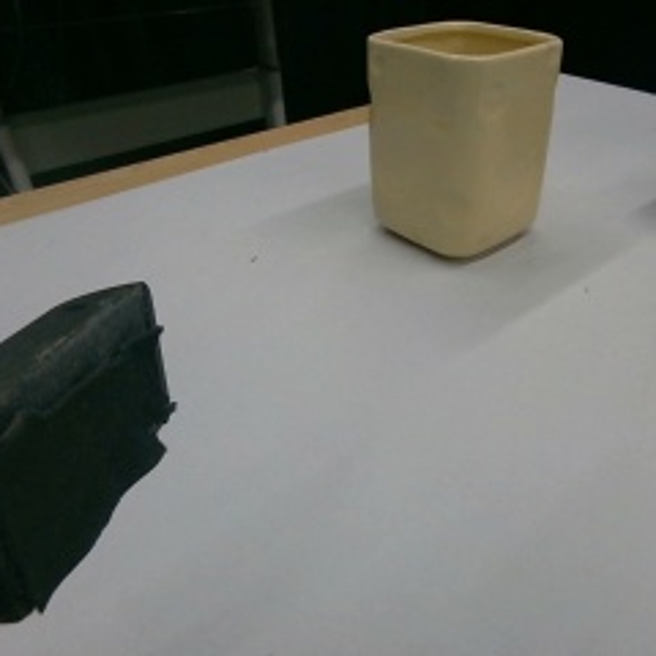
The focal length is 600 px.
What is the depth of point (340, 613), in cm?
17.2
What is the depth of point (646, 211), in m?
0.400
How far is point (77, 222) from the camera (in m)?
0.376
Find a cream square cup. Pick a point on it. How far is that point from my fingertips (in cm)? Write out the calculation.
Where the fingertips would meet: at (441, 302), depth ~ 10.8 cm
Cream square cup: at (460, 75), depth ~ 27.5 cm
Forward = object depth - fingertip depth = 27.5 - 10.8 = 16.7 cm
Right of the fingertips ~ 1.6 cm
Down from the fingertips ~ -11.3 cm
Total distance = sqrt(forward**2 + right**2 + down**2) = sqrt(16.7**2 + 1.6**2 + (-11.3)**2) = 20.2 cm
